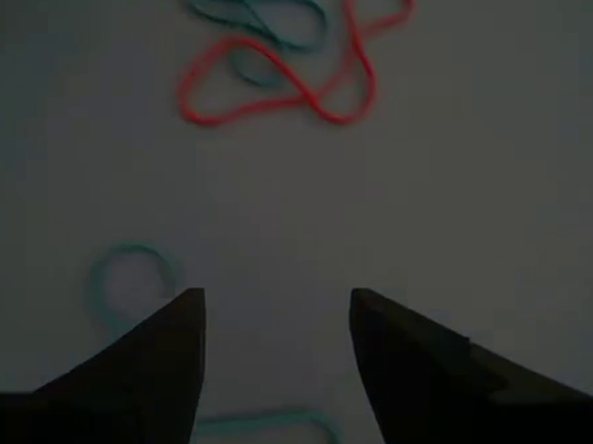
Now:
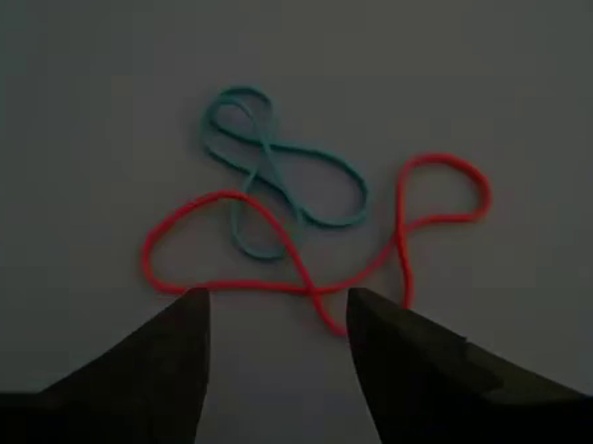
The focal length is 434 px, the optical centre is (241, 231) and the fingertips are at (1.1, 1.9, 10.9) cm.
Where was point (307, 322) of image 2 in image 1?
[311, 121]
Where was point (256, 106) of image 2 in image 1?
out of view
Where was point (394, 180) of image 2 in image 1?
[343, 1]
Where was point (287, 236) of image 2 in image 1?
[280, 62]
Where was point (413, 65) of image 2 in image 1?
out of view
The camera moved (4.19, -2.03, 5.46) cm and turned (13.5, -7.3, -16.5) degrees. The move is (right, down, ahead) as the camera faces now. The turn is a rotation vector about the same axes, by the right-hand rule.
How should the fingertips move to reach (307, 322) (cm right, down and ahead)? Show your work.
Same point in image 1: (311, 121)
Lens distortion: small
With the camera's turn undone = (311, 121) rotated by (-13.5, 7.3, 16.5) degrees = (380, 255)
Parallax in x = 380 - 307 = 73 px
Pixels from centre = 380 - 241 = 139 px
Depth = (focal length * move right - pixels from centre * move ahead) / parallax = (434 * 4.19 - 139 * 5.46) / 73 = (1818.46 - 758.94) / 73 = 1059.52 / 73 = 14.5 cm
Right of the camera = (x - centre x) * depth / focal length = (307 - 241) * 14.5 / 434 = 2.2 cm
Down from the camera = (y - centre y) * depth / focal length = (322 - 231) * 14.5 / 434 = 3.0 cm
From the fingertips = (right, down, depth) - fingertips = (2.2, 3.0, 14.5) - (1.1, 1.9, 10.9) = (1.1, 1.1, 3.6) cm
Between the fingers? no
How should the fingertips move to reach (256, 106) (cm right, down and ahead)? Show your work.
Same point in image 1: out of view, so can't triangulate
Depth: about 17.1 cm
Right of the camera = (x - centre x) * depth / focal length = (256 - 241) * 17.1 / 434 = 0.6 cm
Down from the camera = (y - centre y) * depth / focal length = (106 - 231) * 17.1 / 434 = -4.9 cm
From the fingertips = (right, down, depth) - fingertips = (0.6, -4.9, 17.1) - (1.1, 1.9, 10.9) = (-0.5, -6.8, 6.2) cm
Between the fingers? no
